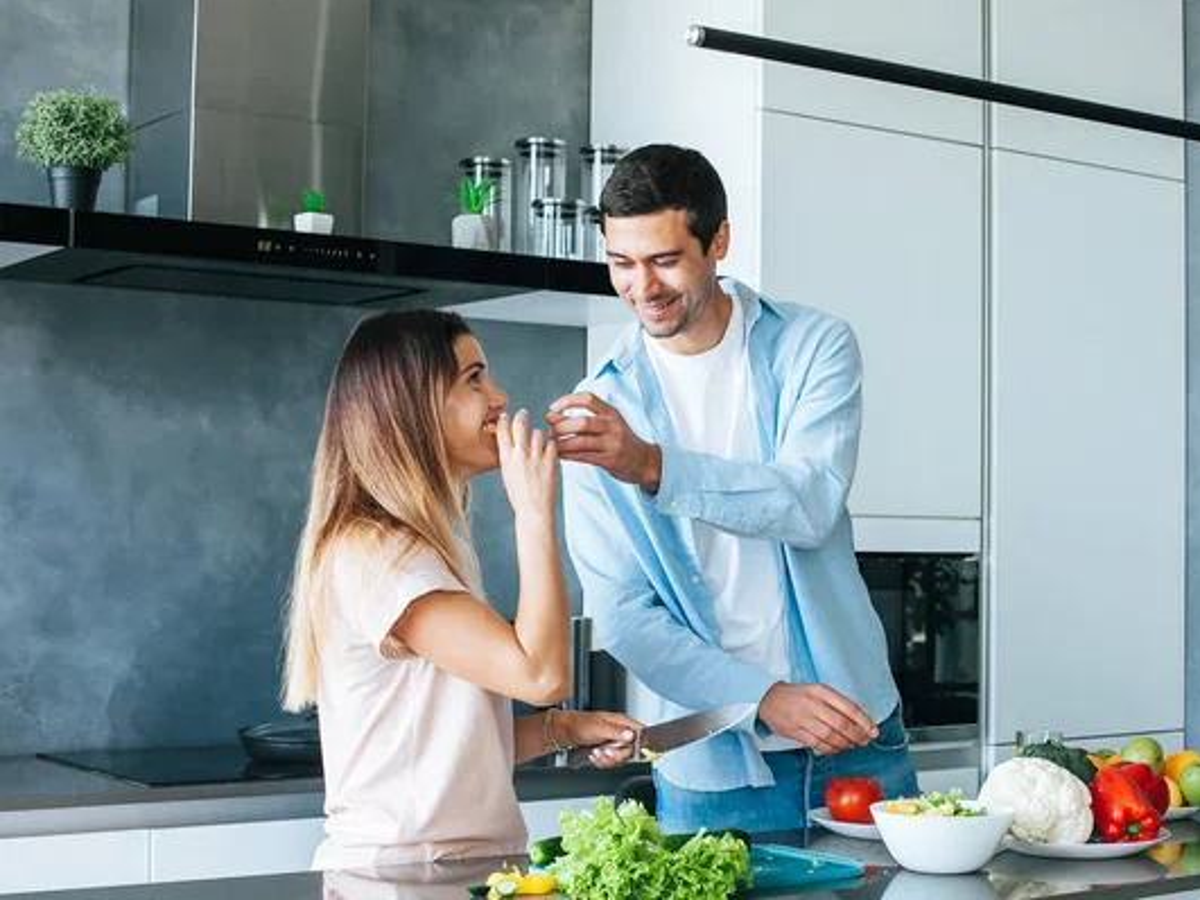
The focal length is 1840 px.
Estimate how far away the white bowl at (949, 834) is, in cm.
198.0
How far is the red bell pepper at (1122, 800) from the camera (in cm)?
216.8
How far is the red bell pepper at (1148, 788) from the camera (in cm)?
233.5
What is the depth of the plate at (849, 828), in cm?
223.0
